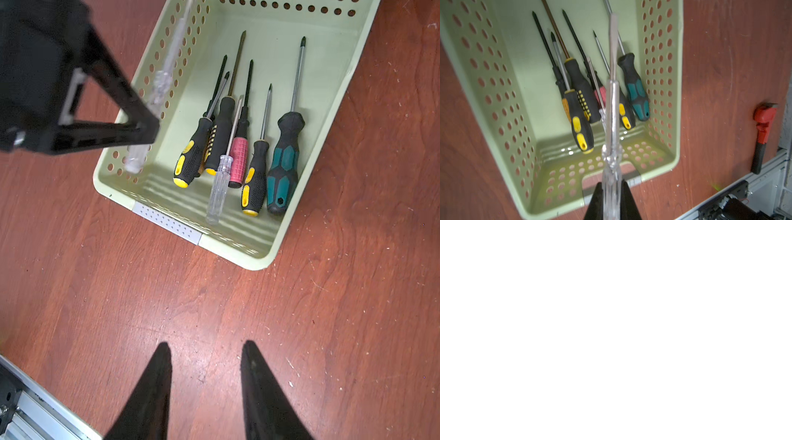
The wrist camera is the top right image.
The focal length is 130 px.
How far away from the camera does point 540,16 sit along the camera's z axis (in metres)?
0.173

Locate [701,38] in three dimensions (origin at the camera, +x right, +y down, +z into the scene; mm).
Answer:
(173, -136, 268)

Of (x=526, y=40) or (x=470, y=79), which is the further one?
(x=526, y=40)

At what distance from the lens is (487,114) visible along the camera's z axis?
113mm

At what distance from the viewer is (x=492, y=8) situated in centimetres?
15.3

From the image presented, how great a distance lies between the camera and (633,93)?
21.3 cm

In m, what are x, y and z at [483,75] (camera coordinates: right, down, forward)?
(-0.126, -0.031, 0.118)

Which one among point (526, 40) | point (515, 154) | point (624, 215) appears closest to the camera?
point (624, 215)

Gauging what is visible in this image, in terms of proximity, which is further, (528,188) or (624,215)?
(528,188)

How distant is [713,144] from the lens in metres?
0.348

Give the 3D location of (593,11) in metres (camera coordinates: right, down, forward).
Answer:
(-0.034, -0.138, 0.194)

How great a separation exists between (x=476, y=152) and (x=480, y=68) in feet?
0.457

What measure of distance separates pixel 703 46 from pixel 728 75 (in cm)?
10.8

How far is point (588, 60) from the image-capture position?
0.650 ft

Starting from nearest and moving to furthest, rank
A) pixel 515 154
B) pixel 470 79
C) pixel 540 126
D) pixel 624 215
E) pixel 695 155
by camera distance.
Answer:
pixel 624 215 → pixel 470 79 → pixel 515 154 → pixel 540 126 → pixel 695 155

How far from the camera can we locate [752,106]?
1.210 feet

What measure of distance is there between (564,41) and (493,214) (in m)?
0.293

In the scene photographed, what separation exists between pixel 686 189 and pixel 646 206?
0.125 metres

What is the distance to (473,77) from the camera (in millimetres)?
106

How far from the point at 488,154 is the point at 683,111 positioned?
1.204ft

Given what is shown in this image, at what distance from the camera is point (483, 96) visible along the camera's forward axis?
4.42 inches

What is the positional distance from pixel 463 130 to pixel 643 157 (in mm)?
264
